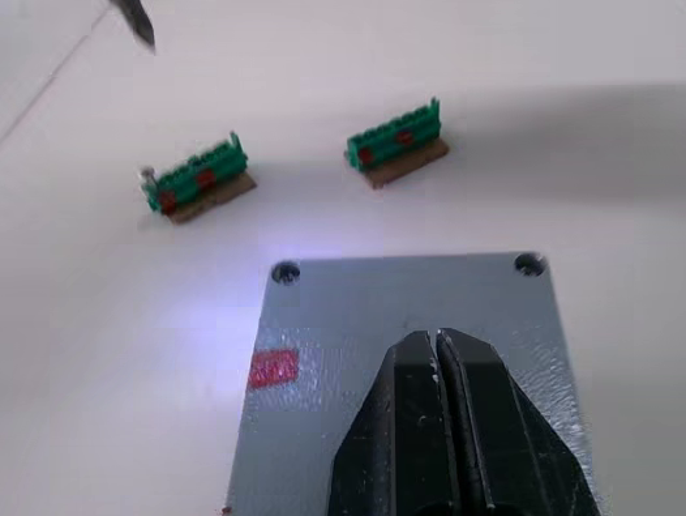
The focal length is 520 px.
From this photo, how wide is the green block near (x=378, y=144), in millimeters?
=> 15
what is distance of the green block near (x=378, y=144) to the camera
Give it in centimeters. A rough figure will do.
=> 23
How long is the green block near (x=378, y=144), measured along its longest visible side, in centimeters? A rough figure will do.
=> 5
